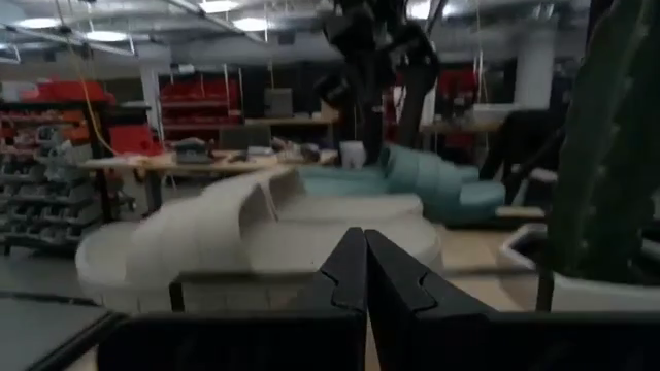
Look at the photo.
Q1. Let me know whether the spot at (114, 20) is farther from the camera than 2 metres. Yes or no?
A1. yes

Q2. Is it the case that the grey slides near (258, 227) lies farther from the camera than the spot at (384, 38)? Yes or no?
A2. no

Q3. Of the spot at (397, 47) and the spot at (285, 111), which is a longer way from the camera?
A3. the spot at (285, 111)

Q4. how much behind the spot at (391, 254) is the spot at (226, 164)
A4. approximately 2.82 metres

